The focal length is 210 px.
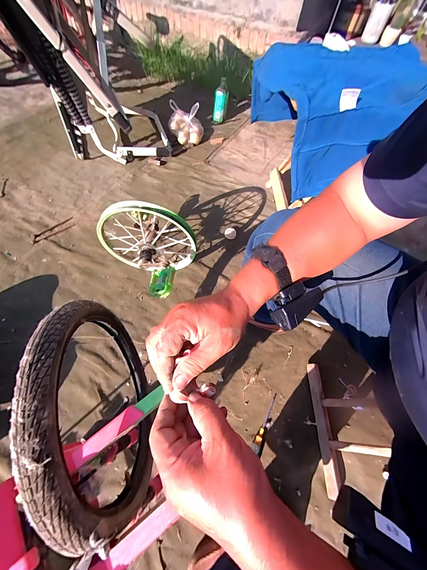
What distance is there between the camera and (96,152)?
117.5cm

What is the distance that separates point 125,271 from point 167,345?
689mm

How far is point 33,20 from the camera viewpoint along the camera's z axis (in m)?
0.660

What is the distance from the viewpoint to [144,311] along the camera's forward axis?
0.762m

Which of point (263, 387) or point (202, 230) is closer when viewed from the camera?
point (263, 387)

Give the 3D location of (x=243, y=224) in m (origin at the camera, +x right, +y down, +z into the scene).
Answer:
(0.143, -0.287, 1.001)

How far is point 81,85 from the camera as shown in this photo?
2.727 feet

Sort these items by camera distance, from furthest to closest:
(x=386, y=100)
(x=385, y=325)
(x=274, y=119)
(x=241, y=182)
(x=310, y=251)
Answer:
(x=241, y=182), (x=274, y=119), (x=386, y=100), (x=385, y=325), (x=310, y=251)

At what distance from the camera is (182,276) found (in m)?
0.846

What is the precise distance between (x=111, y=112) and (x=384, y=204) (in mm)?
1148

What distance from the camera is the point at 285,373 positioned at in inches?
27.25

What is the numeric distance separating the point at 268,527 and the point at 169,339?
16.0 cm

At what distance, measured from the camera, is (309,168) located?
0.648m

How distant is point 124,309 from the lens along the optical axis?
2.477ft

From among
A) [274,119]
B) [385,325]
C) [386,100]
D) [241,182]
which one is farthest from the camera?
[241,182]

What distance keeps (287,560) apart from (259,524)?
0.95 inches

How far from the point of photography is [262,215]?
1023 mm

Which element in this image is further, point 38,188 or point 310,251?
point 38,188

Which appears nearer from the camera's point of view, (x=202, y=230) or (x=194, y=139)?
(x=202, y=230)

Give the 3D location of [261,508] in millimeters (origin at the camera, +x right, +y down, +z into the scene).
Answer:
(37, 170, 162)

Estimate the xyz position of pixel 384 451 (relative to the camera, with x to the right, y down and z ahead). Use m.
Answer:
(0.401, 0.390, 0.500)

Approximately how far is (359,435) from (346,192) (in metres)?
0.705

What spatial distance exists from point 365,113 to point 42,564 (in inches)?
37.77
